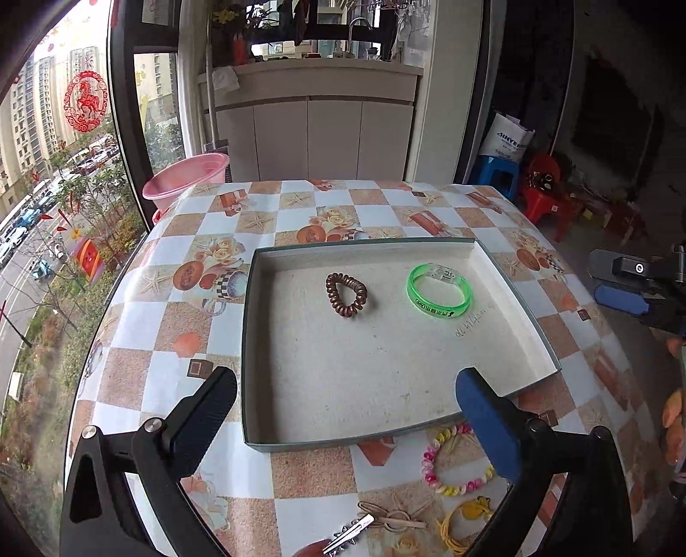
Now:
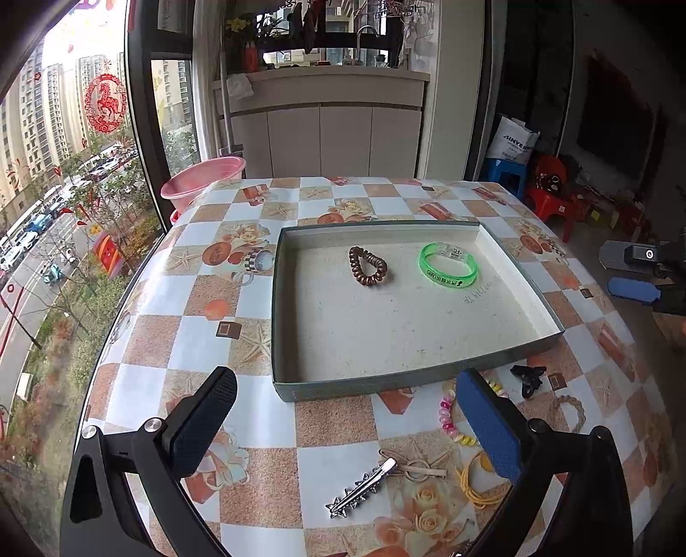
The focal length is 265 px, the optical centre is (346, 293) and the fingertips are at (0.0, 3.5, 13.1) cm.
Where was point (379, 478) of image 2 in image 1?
[358, 533]
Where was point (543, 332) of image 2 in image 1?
[539, 370]
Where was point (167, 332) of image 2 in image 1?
[138, 369]
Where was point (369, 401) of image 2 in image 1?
[348, 453]
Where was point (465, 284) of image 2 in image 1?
[456, 314]
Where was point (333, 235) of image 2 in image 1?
[312, 256]
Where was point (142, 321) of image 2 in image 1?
[114, 355]
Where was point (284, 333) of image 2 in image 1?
[256, 380]
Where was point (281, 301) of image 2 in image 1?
[252, 338]
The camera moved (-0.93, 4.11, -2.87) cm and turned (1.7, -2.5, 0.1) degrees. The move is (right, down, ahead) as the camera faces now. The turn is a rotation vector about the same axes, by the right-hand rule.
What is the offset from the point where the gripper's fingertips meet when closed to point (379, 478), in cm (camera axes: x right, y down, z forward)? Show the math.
In image 1: (358, 533)
Lens distortion: too large to triangulate
Depth by eye ≈ 15.4 cm
Right of the camera ≈ 2.4 cm
Down from the camera ≈ 13.2 cm
From the fingertips = (right, down, depth) - fingertips = (2.4, 13.2, 15.4) - (0.0, 3.5, 13.1) = (2.4, 9.7, 2.3) cm
Between the fingers? no
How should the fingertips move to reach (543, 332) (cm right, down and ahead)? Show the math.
In image 1: (539, 370)
Lens distortion: too large to triangulate
Depth by eye ≈ 24.0 cm
Right of the camera ≈ 22.7 cm
Down from the camera ≈ 4.5 cm
From the fingertips = (right, down, depth) - fingertips = (22.7, 4.5, 24.0) - (0.0, 3.5, 13.1) = (22.7, 1.0, 10.9) cm
Between the fingers? no
